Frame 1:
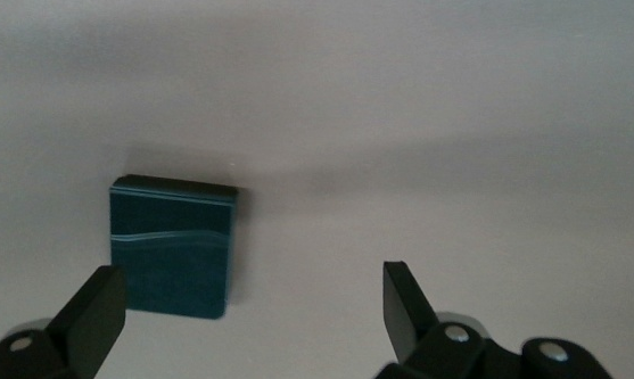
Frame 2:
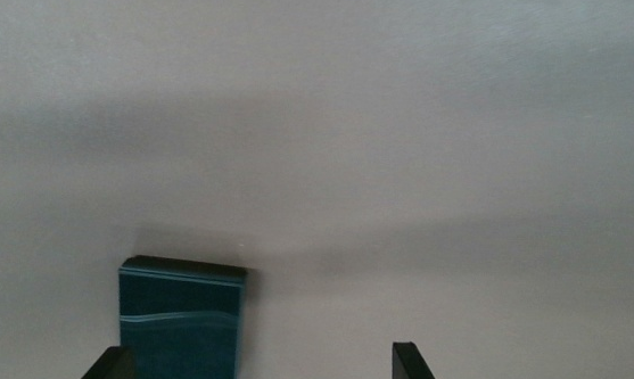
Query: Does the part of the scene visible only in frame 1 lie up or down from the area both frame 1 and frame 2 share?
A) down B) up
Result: A
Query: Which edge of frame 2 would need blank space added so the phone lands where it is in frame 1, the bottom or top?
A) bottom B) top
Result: A
